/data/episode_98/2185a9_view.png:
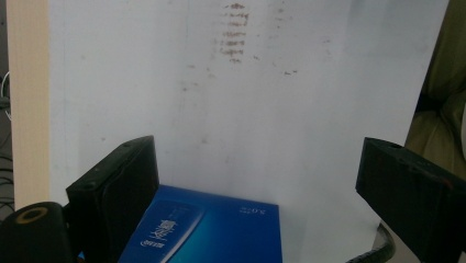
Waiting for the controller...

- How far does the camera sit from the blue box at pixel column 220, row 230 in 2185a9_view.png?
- 262 mm
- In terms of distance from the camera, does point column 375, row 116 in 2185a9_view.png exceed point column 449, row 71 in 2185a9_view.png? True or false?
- false
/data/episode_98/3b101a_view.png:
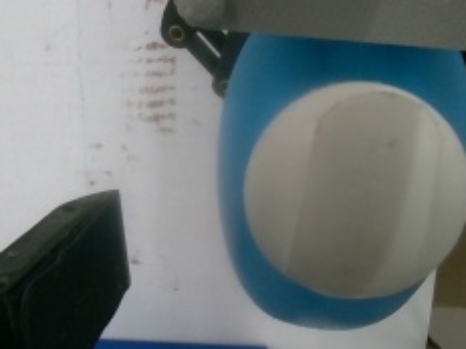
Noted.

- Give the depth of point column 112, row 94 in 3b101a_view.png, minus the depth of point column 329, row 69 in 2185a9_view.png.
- 68 mm
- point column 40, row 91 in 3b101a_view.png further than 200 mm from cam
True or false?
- true
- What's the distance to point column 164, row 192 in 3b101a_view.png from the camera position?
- 372 mm
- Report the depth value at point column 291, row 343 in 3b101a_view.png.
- 381 mm
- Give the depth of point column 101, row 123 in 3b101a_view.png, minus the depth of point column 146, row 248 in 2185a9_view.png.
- 149 mm
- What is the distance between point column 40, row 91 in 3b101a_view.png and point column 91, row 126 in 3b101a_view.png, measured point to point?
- 49 mm
